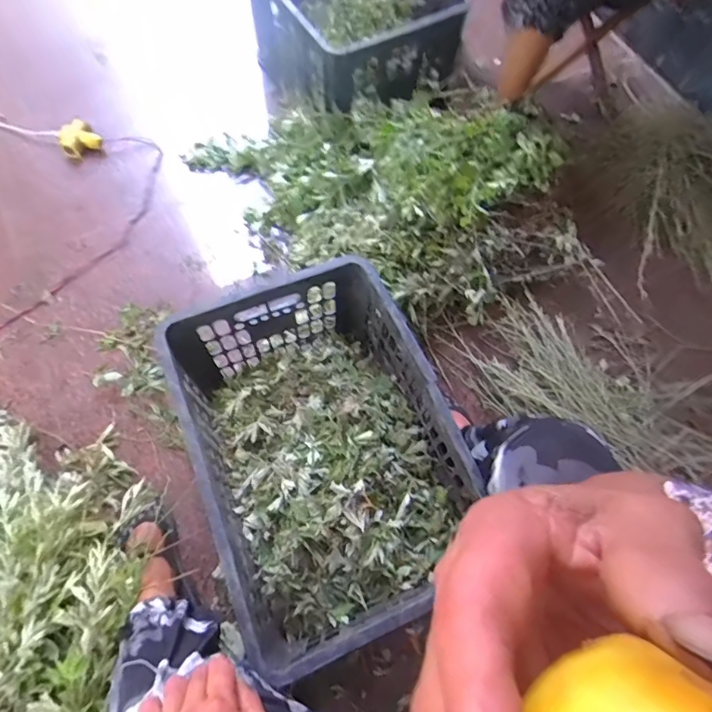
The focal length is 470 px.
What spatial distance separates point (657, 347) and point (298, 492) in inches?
32.38

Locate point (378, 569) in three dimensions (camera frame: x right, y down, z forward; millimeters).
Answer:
(31, 298, 663)

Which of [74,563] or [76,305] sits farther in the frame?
[76,305]

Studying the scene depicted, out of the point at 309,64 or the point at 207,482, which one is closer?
the point at 207,482

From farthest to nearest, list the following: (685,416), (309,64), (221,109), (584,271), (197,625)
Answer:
(221,109), (309,64), (584,271), (685,416), (197,625)

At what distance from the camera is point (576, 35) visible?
4.312 feet

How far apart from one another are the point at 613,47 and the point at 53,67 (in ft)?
5.51

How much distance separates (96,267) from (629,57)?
1.61m

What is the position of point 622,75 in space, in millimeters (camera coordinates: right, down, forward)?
(800, -843, 1427)

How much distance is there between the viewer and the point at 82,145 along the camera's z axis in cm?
118.4

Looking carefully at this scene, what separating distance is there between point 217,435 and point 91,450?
0.27 m

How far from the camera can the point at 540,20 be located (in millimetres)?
932

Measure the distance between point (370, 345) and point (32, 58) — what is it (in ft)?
4.60

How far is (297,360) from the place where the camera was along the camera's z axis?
895mm

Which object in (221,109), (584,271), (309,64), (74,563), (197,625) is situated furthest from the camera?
(221,109)

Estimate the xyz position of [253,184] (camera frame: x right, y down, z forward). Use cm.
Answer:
(-25.7, -43.0, 119.1)

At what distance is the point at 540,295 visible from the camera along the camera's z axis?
3.428 ft

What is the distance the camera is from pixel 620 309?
3.227 ft

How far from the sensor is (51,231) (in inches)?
41.72

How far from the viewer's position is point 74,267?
3.386 feet

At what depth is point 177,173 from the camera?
45.75 inches

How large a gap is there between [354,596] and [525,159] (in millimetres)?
891

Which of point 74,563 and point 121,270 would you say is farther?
point 121,270
